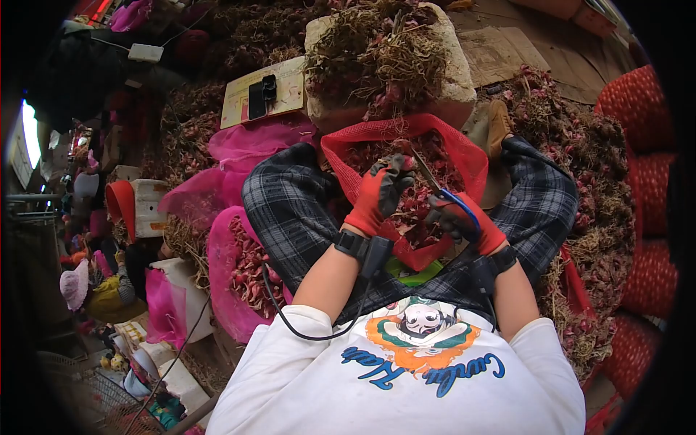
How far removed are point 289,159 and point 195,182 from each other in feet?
1.27

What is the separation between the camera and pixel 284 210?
0.37 m

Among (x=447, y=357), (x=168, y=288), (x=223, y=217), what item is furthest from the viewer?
(x=168, y=288)

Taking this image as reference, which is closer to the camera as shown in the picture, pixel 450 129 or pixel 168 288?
pixel 450 129

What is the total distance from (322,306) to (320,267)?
0.208ft

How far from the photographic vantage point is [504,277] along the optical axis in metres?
0.29

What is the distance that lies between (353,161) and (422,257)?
0.978ft

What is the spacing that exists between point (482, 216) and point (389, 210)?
0.17 meters

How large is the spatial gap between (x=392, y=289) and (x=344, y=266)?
0.14m

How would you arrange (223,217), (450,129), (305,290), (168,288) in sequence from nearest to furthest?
(305,290) < (450,129) < (223,217) < (168,288)

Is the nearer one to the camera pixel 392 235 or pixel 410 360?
pixel 410 360

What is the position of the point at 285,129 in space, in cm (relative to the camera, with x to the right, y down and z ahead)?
(-20.8, -28.9, 71.0)

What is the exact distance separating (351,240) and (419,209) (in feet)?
0.66

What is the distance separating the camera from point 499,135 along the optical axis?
587 mm

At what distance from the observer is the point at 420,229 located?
50.0cm

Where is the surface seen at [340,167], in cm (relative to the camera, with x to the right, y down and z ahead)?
(-1.0, -9.7, 46.9)

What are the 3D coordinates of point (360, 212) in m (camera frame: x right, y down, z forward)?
(0.025, -0.001, 0.355)

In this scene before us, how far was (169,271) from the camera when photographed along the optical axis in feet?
2.76

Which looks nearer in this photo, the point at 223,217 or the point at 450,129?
the point at 450,129

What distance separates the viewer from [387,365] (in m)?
0.20

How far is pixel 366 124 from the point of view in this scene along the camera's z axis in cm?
46.1

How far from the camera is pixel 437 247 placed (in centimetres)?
44.1

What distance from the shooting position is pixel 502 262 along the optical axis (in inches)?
11.48
